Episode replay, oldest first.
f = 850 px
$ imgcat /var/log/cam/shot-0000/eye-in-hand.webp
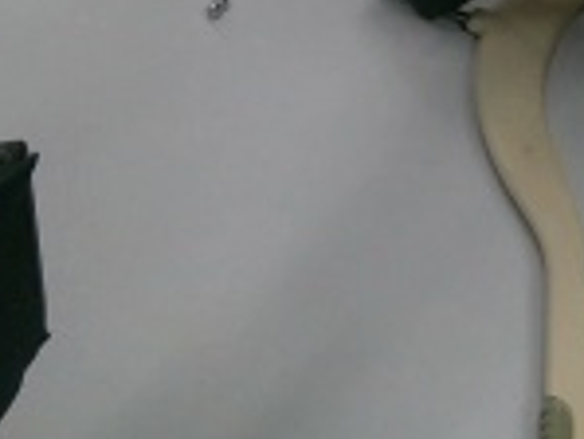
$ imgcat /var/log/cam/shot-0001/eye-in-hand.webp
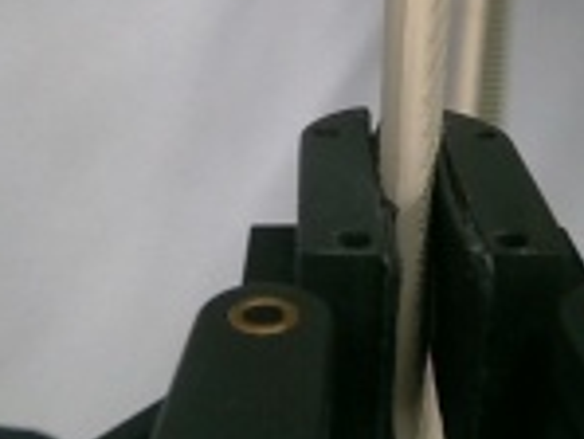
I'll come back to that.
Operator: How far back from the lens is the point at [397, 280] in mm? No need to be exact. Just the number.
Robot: 87
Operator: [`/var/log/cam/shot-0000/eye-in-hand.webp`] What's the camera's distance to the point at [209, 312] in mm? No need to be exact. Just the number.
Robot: 180
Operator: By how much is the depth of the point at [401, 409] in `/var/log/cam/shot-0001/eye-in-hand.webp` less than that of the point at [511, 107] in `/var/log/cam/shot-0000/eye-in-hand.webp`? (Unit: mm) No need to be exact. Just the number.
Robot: 122
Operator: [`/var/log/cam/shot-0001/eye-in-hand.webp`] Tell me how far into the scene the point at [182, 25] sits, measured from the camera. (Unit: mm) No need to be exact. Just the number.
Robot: 197
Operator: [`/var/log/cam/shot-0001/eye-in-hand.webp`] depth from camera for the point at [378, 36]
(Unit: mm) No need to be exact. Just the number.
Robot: 216
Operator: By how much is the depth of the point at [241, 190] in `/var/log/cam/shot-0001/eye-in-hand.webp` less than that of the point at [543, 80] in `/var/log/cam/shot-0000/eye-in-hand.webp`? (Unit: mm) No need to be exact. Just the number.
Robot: 37
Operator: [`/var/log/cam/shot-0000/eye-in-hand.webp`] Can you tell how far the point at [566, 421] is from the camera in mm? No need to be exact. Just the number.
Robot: 168
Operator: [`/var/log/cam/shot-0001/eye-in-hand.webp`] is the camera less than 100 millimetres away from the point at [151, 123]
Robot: no
